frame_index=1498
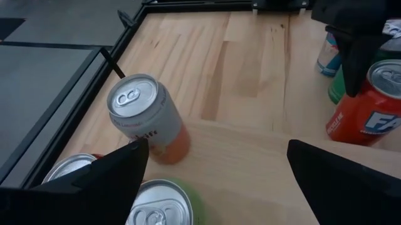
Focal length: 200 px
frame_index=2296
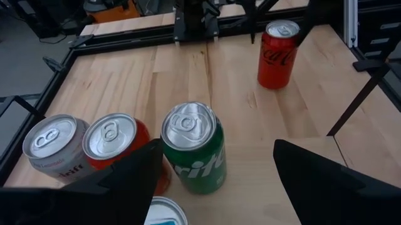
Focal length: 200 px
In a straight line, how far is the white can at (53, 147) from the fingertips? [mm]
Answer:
181 millimetres.
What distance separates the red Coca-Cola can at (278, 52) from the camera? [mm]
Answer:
350 millimetres.
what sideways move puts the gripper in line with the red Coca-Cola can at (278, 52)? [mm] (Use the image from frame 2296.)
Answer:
Right: 122 millimetres.
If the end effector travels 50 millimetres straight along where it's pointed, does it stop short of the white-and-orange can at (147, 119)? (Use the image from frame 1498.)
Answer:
Yep.
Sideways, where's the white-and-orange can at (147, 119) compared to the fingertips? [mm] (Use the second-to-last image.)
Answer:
Left: 62 millimetres.
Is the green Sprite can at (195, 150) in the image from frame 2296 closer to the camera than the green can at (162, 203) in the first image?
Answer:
Nope.
